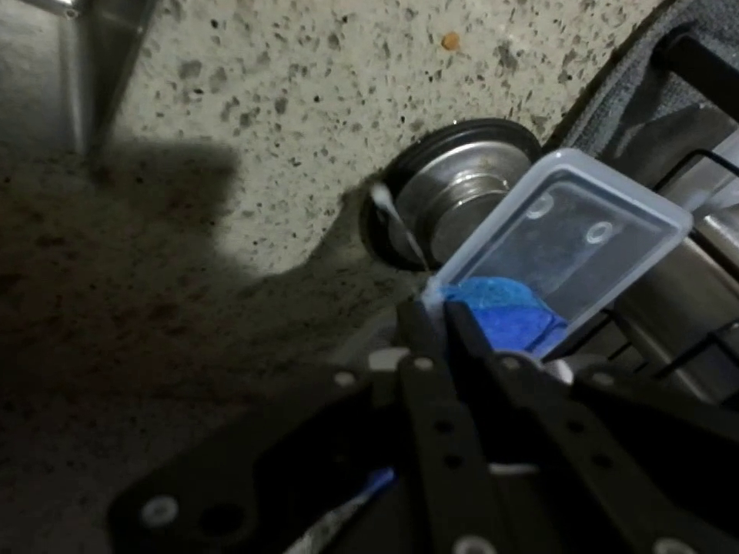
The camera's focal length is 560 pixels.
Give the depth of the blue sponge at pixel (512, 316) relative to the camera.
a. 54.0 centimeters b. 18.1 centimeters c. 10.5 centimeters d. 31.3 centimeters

b.

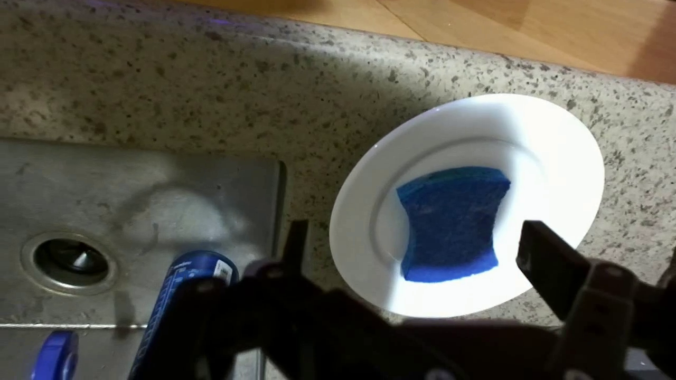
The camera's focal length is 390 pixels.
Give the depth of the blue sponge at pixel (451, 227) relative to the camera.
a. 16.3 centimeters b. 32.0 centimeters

b.

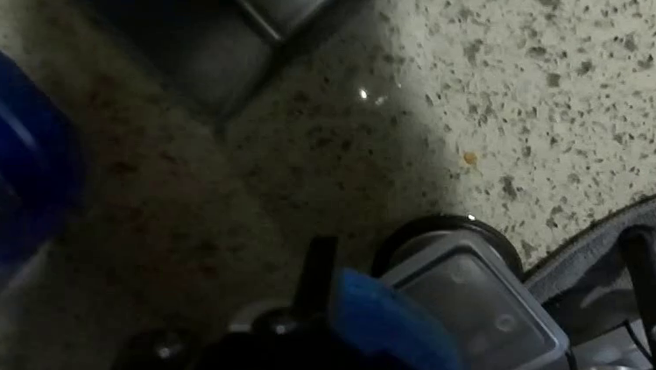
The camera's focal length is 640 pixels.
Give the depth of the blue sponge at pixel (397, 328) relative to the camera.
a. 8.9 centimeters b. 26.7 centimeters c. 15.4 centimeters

b.

